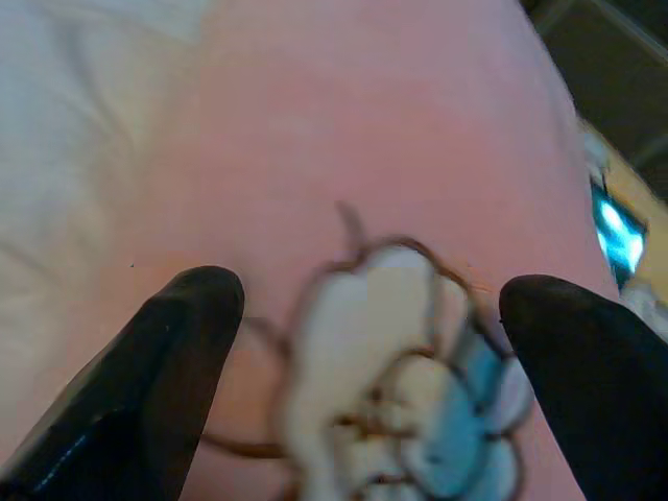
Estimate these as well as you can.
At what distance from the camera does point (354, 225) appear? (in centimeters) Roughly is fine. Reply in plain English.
I'd estimate 12 centimeters.
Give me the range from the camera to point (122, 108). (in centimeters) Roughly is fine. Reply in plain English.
Close to 25 centimeters.
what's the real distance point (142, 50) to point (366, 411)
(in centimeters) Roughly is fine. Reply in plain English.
About 31 centimeters apart.
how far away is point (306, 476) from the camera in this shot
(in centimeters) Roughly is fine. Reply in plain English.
It's roughly 9 centimeters from the lens.
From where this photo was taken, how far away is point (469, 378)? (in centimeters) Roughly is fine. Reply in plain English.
Depth: 11 centimeters.
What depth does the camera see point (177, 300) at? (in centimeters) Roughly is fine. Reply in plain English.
About 8 centimeters.
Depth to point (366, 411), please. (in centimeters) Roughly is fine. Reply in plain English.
That's 10 centimeters.
